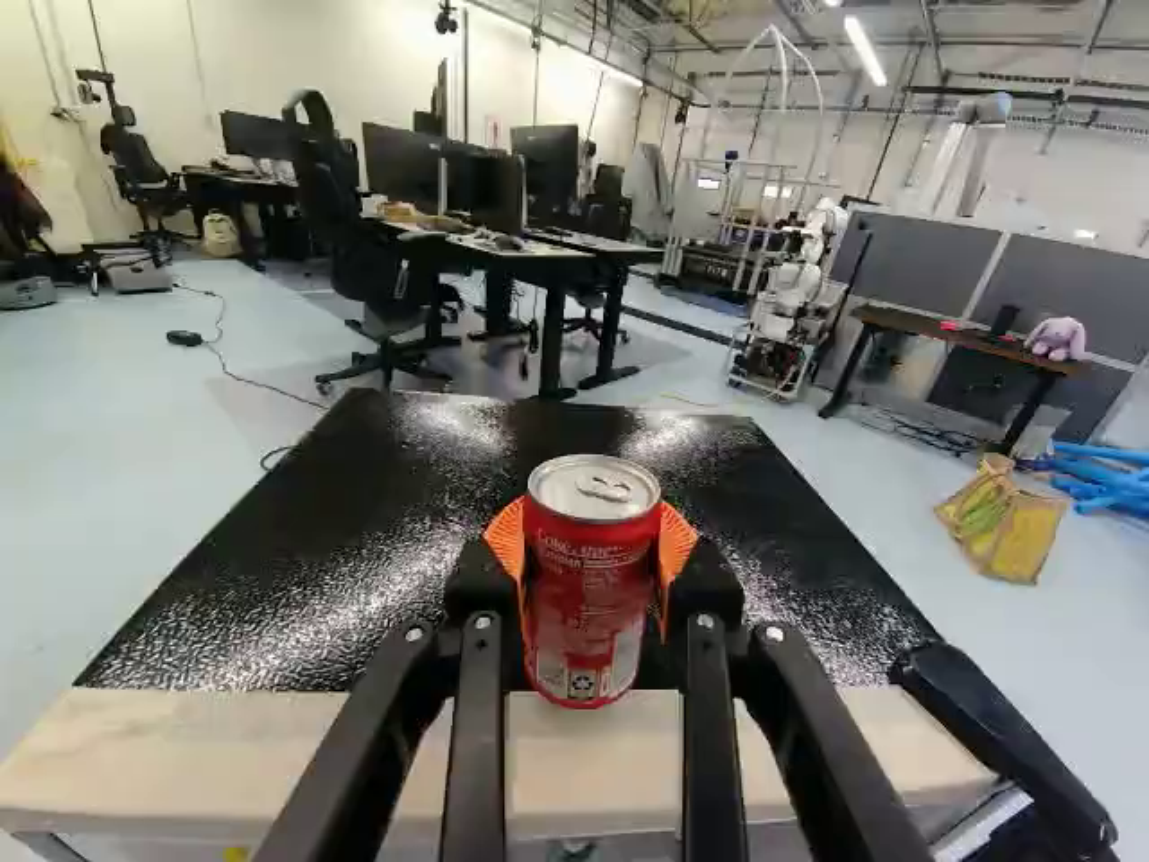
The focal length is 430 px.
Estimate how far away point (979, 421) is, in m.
2.628
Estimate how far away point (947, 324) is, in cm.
257.3
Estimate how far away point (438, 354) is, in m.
2.825
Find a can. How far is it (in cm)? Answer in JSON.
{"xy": [593, 510], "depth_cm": 15.9}
